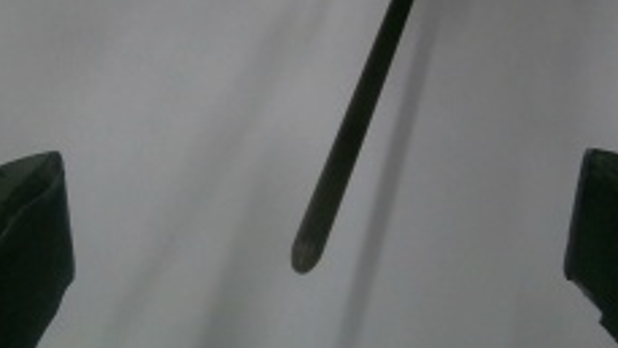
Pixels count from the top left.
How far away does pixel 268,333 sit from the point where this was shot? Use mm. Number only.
175
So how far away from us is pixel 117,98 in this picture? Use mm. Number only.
198
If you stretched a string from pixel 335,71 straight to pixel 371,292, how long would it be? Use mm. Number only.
79
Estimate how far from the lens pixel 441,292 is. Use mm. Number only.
184
